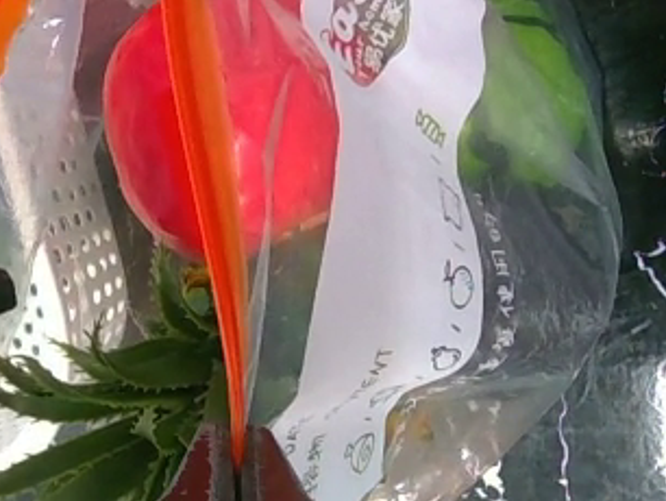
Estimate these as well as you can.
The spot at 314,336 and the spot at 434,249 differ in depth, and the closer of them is the spot at 314,336.
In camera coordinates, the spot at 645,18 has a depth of 12.4 inches.
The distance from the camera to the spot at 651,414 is 13.1 inches.
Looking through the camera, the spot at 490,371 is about 8.1 inches away.
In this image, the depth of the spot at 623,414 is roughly 13.2 inches.
